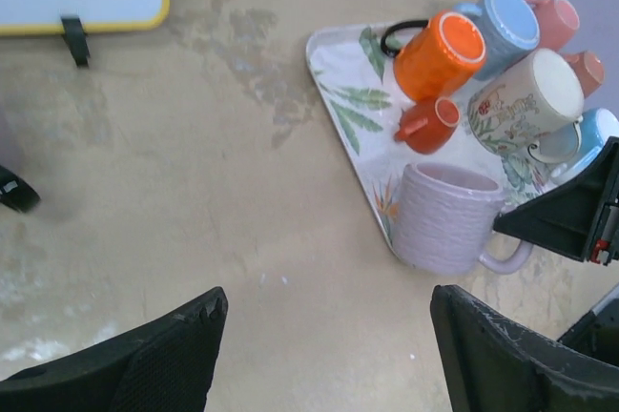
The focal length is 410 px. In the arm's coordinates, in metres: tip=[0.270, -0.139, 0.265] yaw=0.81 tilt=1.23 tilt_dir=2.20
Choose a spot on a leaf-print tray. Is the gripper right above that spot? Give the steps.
Leaf-print tray: pixel (365, 100)
Where the gripper would land: (219, 342)
Error right in the image: about 0.135 m
Error up in the image: about 0.289 m
Image right, in the arm's axes = (cos(yaw), sin(yaw)) = (cos(0.81), sin(0.81)) = (0.689, 0.724)
Image up, in the arm's axes = (-sin(yaw), cos(yaw)) = (-0.724, 0.689)
Move = error right * image right + error up * image up = 0.135 * (0.689, 0.724) + 0.289 * (-0.724, 0.689) = (-0.116, 0.297) m
Goal = tip + move = (0.270, -0.139) + (-0.116, 0.297) = (0.154, 0.158) m
Distance to move = sqrt((-0.116)^2 + 0.297^2) = 0.319 m
Lined up (within 0.02 m)? 0.319 >= 0.02, so no
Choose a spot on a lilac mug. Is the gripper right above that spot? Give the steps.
Lilac mug: pixel (449, 197)
Where the gripper would land: (219, 342)
Error right in the image: about 0.157 m
Error up in the image: about 0.118 m
Image right, in the arm's axes = (cos(yaw), sin(yaw)) = (cos(0.81), sin(0.81)) = (0.689, 0.724)
Image up, in the arm's axes = (-sin(yaw), cos(yaw)) = (-0.724, 0.689)
Move = error right * image right + error up * image up = 0.157 * (0.689, 0.724) + 0.118 * (-0.724, 0.689) = (0.023, 0.195) m
Goal = tip + move = (0.270, -0.139) + (0.023, 0.195) = (0.293, 0.056) m
Distance to move = sqrt(0.023^2 + 0.195^2) = 0.196 m
Lined up (within 0.02 m)? 0.196 >= 0.02, so no
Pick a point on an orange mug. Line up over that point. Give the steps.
Orange mug: pixel (427, 126)
Where the gripper would land: (219, 342)
Error right in the image: about 0.197 m
Error up in the image: about 0.248 m
Image right, in the arm's axes = (cos(yaw), sin(yaw)) = (cos(0.81), sin(0.81)) = (0.689, 0.724)
Image up, in the arm's axes = (-sin(yaw), cos(yaw)) = (-0.724, 0.689)
Move = error right * image right + error up * image up = 0.197 * (0.689, 0.724) + 0.248 * (-0.724, 0.689) = (-0.044, 0.314) m
Goal = tip + move = (0.270, -0.139) + (-0.044, 0.314) = (0.226, 0.175) m
Distance to move = sqrt((-0.044)^2 + 0.314^2) = 0.317 m
Lined up before the move (within 0.02 m)? 0.317 >= 0.02, so no
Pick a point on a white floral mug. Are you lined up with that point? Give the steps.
White floral mug: pixel (528, 103)
Where the gripper would land: (219, 342)
Error right in the image: about 0.311 m
Error up in the image: about 0.285 m
Image right, in the arm's axes = (cos(yaw), sin(yaw)) = (cos(0.81), sin(0.81)) = (0.689, 0.724)
Image up, in the arm's axes = (-sin(yaw), cos(yaw)) = (-0.724, 0.689)
Move = error right * image right + error up * image up = 0.311 * (0.689, 0.724) + 0.285 * (-0.724, 0.689) = (0.008, 0.422) m
Goal = tip + move = (0.270, -0.139) + (0.008, 0.422) = (0.278, 0.283) m
Distance to move = sqrt(0.008^2 + 0.422^2) = 0.422 m
Lined up (within 0.02 m)? 0.422 >= 0.02, so no
